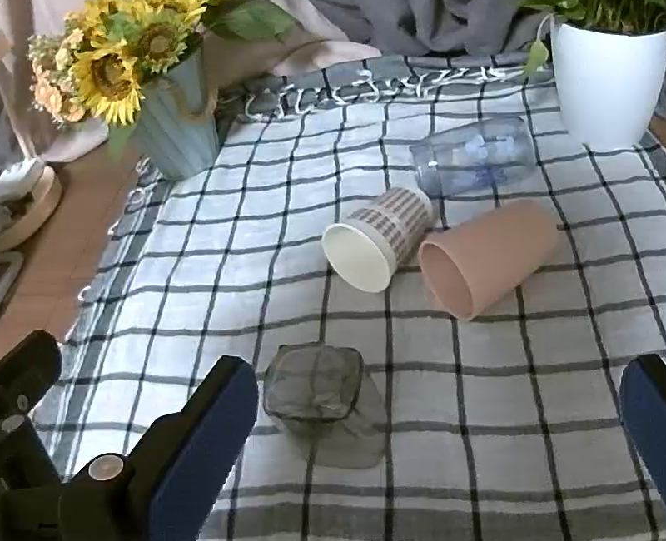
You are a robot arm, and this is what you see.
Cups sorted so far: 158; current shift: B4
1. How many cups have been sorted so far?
158 cups
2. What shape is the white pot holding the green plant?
It is round and tapers slightly towards its base.
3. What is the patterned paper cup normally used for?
Holding drinks
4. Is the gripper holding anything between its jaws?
No, the gripper's jaws are open and not holding anything.
5. Depth estimate for the surface at 222,106, please.
About 729 millimetres
